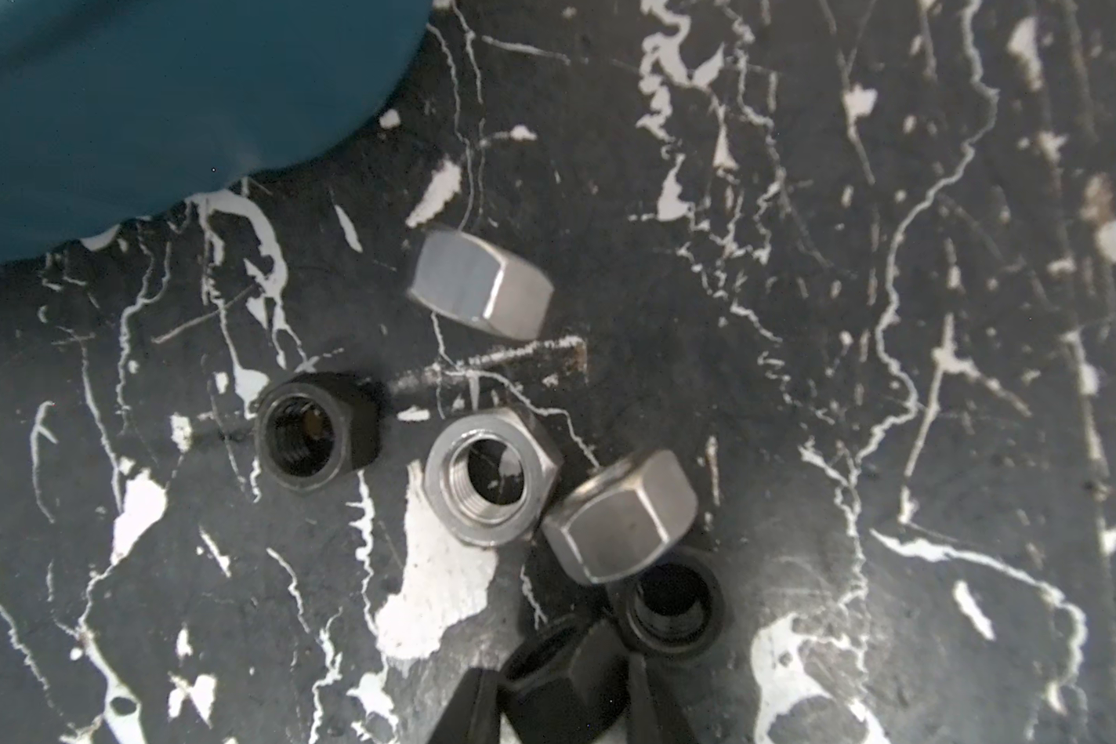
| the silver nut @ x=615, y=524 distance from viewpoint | 9 centimetres. |
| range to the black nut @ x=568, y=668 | 9 centimetres. |
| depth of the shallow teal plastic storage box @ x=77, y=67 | 6 centimetres. |
